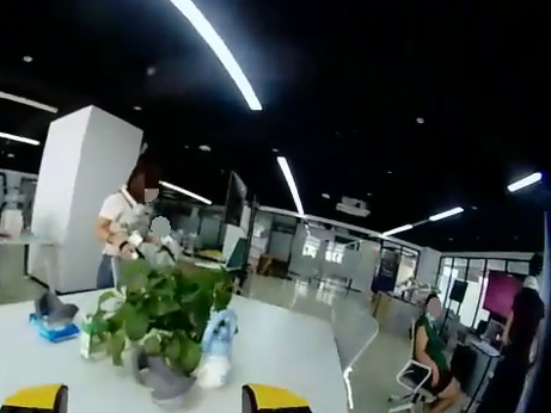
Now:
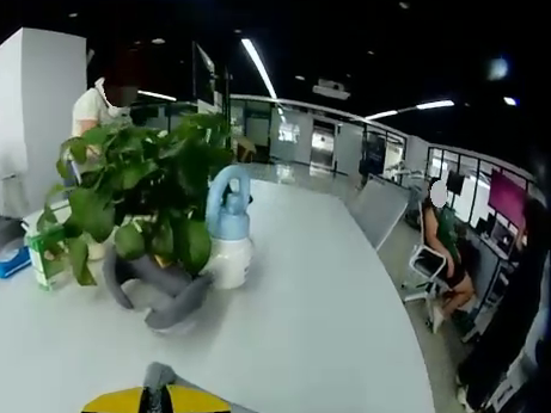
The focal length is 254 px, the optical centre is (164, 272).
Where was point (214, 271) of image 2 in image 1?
[199, 374]
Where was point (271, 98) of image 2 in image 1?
[298, 213]
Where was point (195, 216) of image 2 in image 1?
[195, 339]
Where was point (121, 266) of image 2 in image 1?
[142, 359]
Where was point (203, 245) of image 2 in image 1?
[195, 358]
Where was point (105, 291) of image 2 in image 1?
[129, 372]
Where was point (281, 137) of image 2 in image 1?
[303, 252]
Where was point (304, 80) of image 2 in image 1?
[329, 198]
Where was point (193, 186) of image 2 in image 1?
[197, 323]
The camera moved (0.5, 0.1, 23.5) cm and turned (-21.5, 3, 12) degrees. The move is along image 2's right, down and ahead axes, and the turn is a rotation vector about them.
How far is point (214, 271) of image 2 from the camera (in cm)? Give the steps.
Same point in image 1: (199, 374)
Lens distortion: too large to triangulate
Estimated depth ≈ 41.3 cm
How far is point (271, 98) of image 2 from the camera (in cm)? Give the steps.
Same point in image 1: (298, 213)
Lens distortion: too large to triangulate
Estimated depth ≈ 462.2 cm
